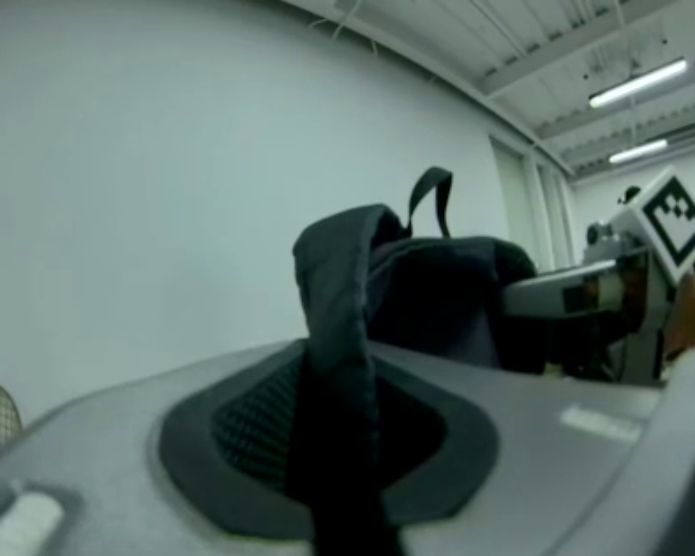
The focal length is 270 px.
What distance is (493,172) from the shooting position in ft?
8.00

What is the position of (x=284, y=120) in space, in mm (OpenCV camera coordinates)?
(-299, -776, 1141)

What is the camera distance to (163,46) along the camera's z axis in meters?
0.74

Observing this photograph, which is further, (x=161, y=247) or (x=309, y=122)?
(x=309, y=122)

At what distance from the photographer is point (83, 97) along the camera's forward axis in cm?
58.2

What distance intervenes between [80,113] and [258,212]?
34.61 inches

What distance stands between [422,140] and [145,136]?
5.816 ft

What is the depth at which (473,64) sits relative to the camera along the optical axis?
1885 mm

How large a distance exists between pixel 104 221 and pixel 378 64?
1.97 m

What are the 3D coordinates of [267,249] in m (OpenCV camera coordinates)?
(-0.345, -0.115, 1.115)

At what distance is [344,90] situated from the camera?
4.466 feet

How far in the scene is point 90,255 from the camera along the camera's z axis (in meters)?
0.70

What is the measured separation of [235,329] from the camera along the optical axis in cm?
104.6

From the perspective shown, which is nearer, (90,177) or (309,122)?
(90,177)

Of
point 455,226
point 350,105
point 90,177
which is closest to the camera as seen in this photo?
point 90,177

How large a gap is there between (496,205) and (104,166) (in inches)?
116.64

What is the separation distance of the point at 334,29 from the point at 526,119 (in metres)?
3.00

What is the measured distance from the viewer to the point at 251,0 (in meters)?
0.96

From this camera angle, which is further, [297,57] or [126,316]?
[297,57]

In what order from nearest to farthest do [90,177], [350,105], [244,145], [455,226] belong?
[90,177]
[244,145]
[350,105]
[455,226]

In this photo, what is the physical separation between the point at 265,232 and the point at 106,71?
1.03 metres

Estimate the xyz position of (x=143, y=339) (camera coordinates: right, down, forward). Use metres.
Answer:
(-0.734, 0.268, 0.834)

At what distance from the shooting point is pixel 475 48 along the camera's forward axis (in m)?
1.67
